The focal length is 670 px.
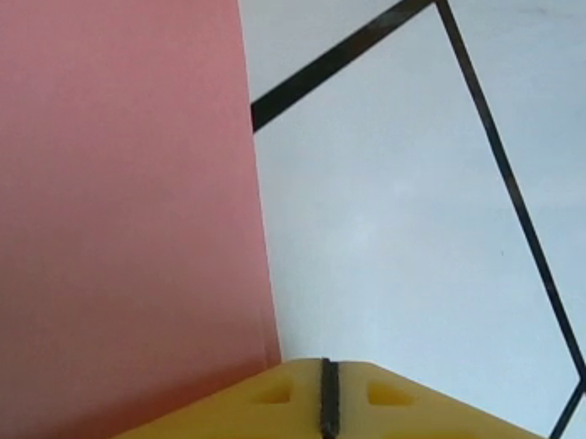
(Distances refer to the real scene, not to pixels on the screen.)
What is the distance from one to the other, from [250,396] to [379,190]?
0.045 meters

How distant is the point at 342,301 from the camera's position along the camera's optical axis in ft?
0.356

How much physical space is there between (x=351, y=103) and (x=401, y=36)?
0.019 meters

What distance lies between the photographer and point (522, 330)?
143mm

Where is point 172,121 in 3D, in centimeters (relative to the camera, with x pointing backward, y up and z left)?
(-8.8, 1.3, 1.6)

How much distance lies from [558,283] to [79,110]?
11.6 cm

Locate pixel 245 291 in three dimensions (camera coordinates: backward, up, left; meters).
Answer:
(-0.096, -0.010, 0.007)

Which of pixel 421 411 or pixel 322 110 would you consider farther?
pixel 322 110

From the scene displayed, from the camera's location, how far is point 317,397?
81mm

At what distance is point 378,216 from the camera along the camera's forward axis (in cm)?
11.3

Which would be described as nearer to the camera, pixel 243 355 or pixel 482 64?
pixel 243 355

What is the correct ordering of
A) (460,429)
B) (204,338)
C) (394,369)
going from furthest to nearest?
(394,369)
(204,338)
(460,429)

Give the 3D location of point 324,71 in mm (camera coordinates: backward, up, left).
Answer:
(-105, 24, -5)

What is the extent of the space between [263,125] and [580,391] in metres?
0.109

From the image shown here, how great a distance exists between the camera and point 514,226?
0.461 ft

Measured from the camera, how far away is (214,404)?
0.080 m

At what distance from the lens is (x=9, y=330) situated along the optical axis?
76 millimetres

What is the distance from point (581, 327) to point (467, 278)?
0.048 metres

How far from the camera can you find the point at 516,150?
0.141m

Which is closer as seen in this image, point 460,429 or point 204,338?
point 460,429

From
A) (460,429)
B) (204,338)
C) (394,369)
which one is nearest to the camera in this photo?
(460,429)

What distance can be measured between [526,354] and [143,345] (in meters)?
0.090

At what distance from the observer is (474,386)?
131mm
